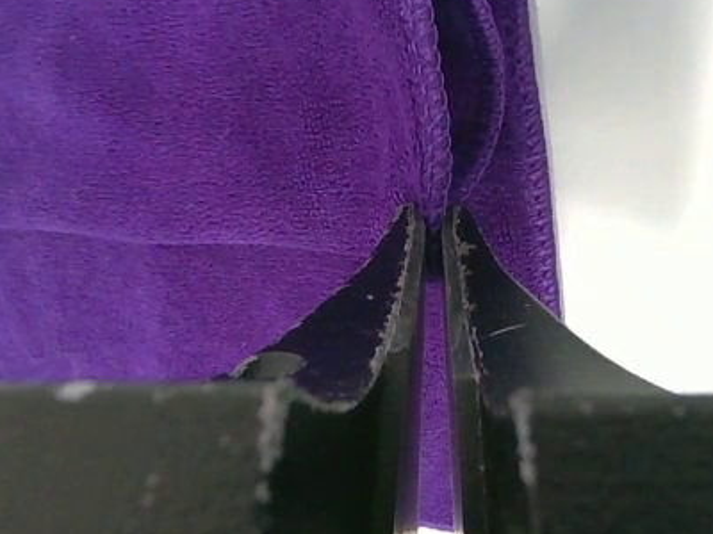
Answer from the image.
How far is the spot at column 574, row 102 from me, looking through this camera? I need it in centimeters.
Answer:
15.1 cm, roughly.
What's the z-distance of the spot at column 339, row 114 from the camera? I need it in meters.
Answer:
It's 0.160 m away.
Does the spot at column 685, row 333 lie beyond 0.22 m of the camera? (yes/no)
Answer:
No
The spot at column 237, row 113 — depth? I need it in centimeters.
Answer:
That's 17.5 cm.
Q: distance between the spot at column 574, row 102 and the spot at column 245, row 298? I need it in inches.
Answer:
Close to 4.2 in.
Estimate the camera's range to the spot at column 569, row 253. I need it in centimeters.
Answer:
Looks like 16.5 cm.
